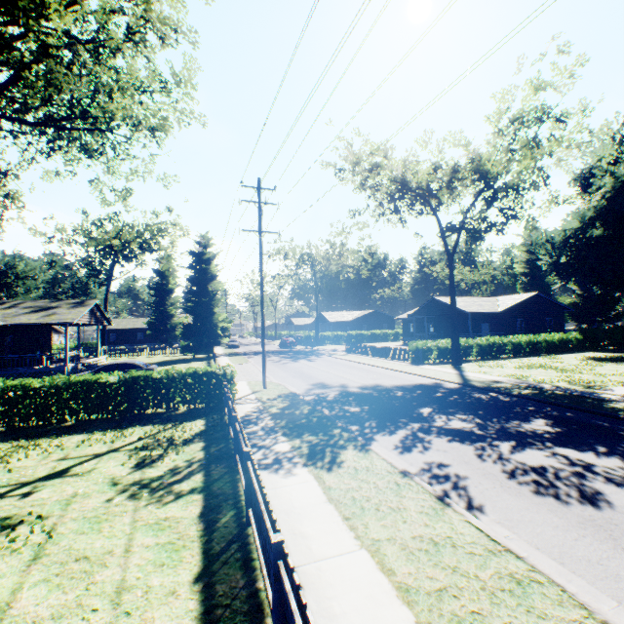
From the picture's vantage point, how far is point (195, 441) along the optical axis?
31.9 ft

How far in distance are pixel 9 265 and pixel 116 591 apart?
66876mm

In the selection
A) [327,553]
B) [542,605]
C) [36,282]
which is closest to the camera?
[542,605]

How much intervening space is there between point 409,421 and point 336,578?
24.6 feet

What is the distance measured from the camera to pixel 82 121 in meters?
14.3

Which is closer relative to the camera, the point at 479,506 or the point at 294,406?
the point at 479,506

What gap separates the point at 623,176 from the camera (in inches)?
1180

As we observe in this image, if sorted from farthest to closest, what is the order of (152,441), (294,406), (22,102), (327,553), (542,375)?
(542,375) > (22,102) > (294,406) > (152,441) > (327,553)

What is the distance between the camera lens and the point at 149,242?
138ft

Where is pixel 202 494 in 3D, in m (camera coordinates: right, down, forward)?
(-2.30, 3.83, 6.54)

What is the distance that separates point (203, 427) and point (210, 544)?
6.48 meters

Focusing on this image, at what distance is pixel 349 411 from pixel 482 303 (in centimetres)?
3300

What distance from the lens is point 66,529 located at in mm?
5512

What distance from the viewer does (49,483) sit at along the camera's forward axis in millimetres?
7289

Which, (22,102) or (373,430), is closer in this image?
(373,430)

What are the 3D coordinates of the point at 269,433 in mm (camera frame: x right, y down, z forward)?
(-1351, 3866, 9938)

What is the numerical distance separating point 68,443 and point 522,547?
39.8 ft

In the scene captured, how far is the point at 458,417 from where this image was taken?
11188 mm

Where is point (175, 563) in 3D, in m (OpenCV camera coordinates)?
(-2.02, 3.73, 4.63)

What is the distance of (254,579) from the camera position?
4.28 meters

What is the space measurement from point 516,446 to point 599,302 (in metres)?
72.1

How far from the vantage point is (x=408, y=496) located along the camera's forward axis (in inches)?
237

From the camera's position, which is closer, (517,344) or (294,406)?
(294,406)
